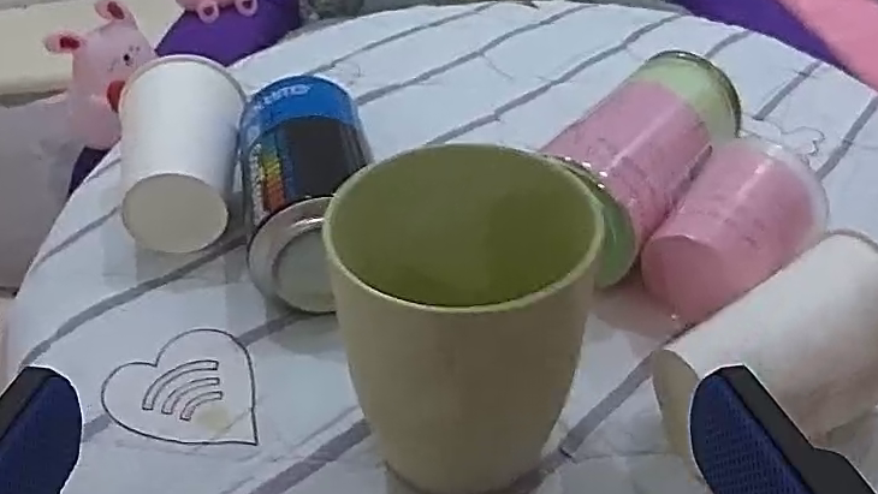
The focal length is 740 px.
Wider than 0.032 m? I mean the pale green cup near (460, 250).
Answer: yes
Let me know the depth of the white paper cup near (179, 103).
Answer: 0.366 m
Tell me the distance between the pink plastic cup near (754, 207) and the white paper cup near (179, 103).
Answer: 0.274 m
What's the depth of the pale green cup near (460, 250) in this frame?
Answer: 0.246 m
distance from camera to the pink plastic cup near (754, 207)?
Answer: 0.273 m
